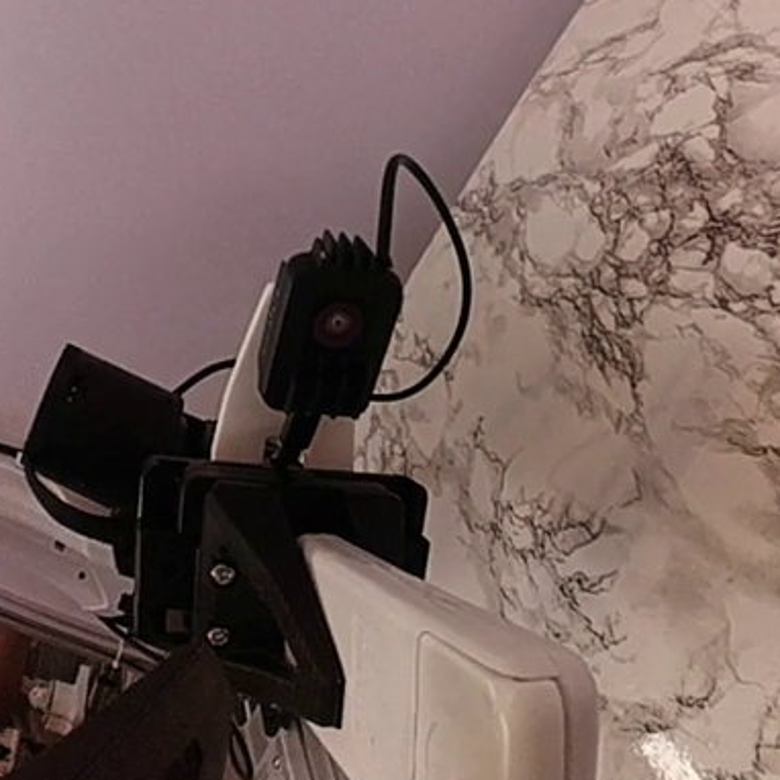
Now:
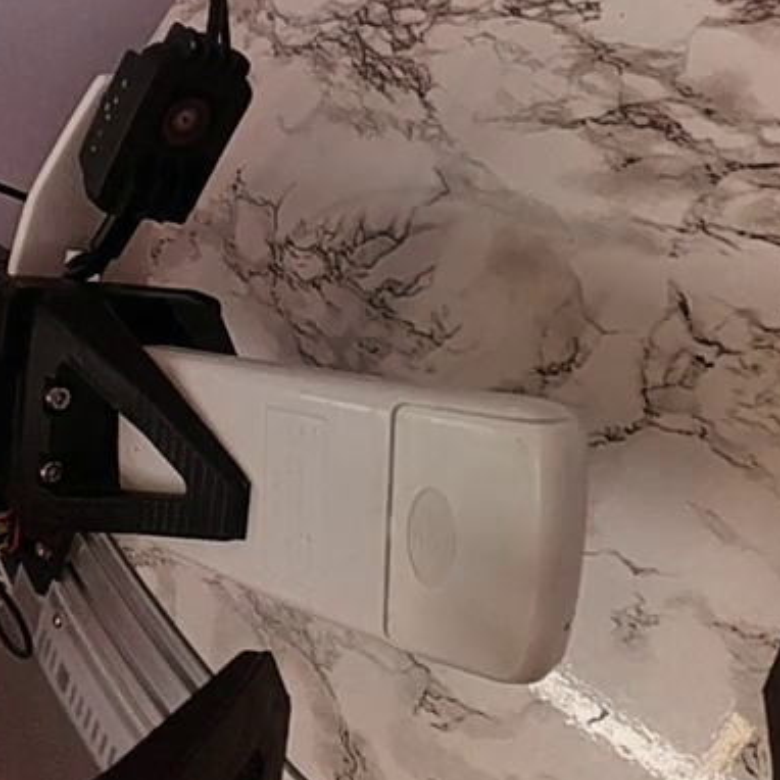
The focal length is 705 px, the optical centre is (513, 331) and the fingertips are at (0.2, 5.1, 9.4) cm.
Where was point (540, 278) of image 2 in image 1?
[697, 610]
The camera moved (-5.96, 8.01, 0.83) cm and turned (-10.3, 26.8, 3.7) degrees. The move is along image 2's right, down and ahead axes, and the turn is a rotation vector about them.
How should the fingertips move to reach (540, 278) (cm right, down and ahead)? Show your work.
In image 1: (697, 610)
Lens distortion: too large to triangulate
Depth ≈ 26.8 cm
Right of the camera = (x − centre x) × depth ÷ focal length = (540 − 513) × 26.8 ÷ 705 = 1.0 cm
Down from the camera = (y − centre y) × depth ÷ focal length = (278 − 331) × 26.8 ÷ 705 = -2.0 cm
Offset = (right, down, depth) − fingertips = (1.0, -2.0, 26.8) − (0.2, 5.1, 9.4) = (0.8, -7.1, 17.4) cm
Between the fingers? no
